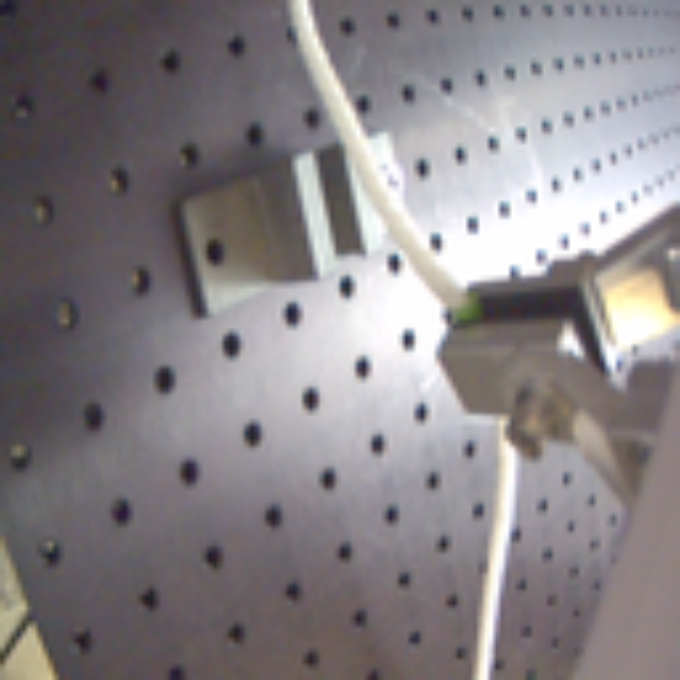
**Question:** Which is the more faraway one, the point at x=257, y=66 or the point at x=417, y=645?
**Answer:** It's the point at x=417, y=645.

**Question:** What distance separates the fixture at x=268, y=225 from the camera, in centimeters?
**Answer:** Its depth is about 18.7 centimetres.

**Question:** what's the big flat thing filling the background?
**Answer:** perforated metal board

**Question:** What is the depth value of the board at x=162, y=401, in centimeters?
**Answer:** The depth is 17.5 centimetres.

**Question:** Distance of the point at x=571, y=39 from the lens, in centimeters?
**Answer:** Depth: 29.5 centimetres.

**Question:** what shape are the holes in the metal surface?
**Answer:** small and round

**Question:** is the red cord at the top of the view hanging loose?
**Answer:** The cord at the top is white or cream, not red.

